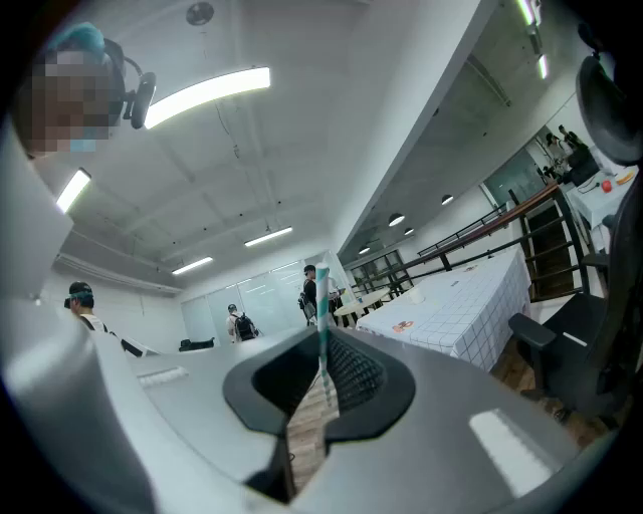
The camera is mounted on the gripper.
What distance separates the spot at pixel (314, 221) from the camera?

5.00 m.

nearer the camera? the spot at pixel (324, 136) or the spot at pixel (424, 180)

The spot at pixel (324, 136).

Hey, which is nearer the camera, the spot at pixel (283, 161) or the spot at pixel (320, 176)?

The spot at pixel (283, 161).

How far back from the lens is the spot at pixel (216, 330)?

3.71 m.

The spot at pixel (320, 176) and the spot at pixel (324, 136): distance?

1.04 m.

